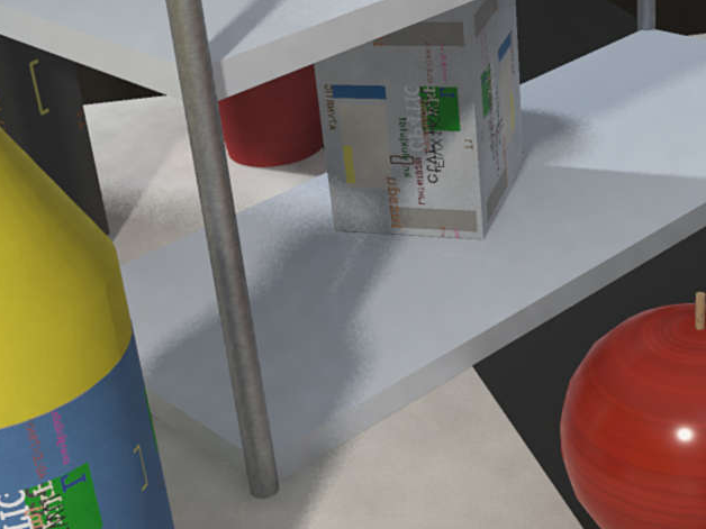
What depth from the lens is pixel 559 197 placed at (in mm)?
581

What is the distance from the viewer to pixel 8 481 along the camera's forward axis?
0.291 meters

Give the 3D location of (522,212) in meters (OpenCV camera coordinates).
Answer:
(0.071, -0.022, 0.572)

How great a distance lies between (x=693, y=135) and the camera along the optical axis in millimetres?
623

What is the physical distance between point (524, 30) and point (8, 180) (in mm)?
563

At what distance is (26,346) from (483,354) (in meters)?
0.244

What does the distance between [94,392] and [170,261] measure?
0.892 ft

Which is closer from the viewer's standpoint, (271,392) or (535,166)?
(271,392)

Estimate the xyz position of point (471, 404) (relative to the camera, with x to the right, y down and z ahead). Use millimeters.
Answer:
(41, 48, 472)

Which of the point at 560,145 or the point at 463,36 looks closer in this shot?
the point at 463,36

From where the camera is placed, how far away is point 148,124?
739 millimetres

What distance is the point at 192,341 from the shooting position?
50.6 cm

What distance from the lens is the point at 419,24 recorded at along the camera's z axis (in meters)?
0.517

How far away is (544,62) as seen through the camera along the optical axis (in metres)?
0.757

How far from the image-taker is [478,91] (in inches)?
20.87

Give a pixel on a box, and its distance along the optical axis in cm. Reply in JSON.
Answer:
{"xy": [425, 124], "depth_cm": 53.6}

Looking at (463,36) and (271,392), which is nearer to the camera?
(271,392)

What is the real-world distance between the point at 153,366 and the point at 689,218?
22.6cm
